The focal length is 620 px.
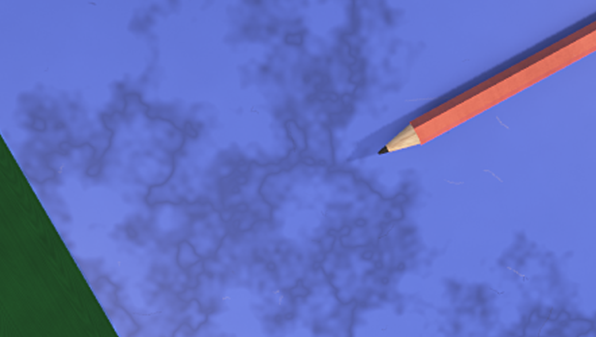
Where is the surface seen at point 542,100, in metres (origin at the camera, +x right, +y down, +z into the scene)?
(0.102, -0.029, 0.250)

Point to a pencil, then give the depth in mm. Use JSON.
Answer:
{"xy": [550, 59], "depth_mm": 238}

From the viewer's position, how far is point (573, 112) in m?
0.250

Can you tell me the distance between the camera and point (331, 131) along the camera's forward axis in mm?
255

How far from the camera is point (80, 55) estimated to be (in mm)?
253

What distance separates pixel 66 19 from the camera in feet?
0.824

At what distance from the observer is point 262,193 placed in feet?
0.852

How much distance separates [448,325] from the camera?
0.267m

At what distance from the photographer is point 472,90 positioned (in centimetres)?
24.3

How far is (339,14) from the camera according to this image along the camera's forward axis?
0.247 metres
